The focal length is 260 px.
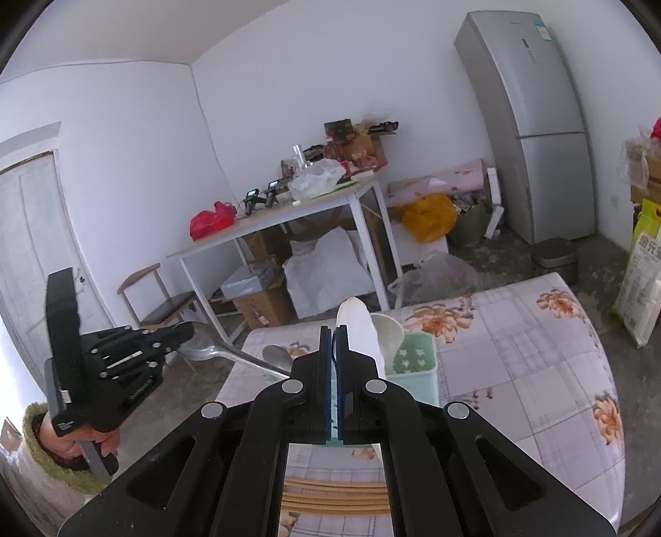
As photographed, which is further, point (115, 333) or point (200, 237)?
point (200, 237)

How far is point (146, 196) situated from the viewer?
179.3 cm

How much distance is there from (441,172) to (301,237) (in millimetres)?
1278

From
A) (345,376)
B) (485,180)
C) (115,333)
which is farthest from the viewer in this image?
(485,180)

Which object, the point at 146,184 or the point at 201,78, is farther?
the point at 201,78

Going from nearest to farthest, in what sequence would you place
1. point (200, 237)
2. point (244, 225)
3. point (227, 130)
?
point (244, 225)
point (200, 237)
point (227, 130)

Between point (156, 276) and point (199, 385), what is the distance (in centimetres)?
95.4

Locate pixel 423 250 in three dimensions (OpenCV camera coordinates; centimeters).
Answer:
(63.2, -12.3, 171.0)

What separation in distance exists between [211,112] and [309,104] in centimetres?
124.6

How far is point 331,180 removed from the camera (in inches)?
39.99

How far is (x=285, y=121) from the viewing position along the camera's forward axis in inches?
85.62

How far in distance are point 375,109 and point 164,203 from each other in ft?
6.425

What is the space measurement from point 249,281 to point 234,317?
2.458 feet

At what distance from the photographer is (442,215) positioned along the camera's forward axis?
1.607 meters

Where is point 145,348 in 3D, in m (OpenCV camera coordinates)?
(-0.160, 0.068, 0.177)

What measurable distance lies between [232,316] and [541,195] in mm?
2553

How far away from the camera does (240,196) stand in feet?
8.811

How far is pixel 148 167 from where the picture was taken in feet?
5.953

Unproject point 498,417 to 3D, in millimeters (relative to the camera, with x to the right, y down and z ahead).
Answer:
(223, 199, 254)

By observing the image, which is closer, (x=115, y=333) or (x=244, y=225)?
(x=115, y=333)

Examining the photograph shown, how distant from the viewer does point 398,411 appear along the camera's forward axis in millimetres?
65

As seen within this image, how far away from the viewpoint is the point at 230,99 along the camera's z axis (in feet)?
7.365

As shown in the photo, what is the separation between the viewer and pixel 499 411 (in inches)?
10.26
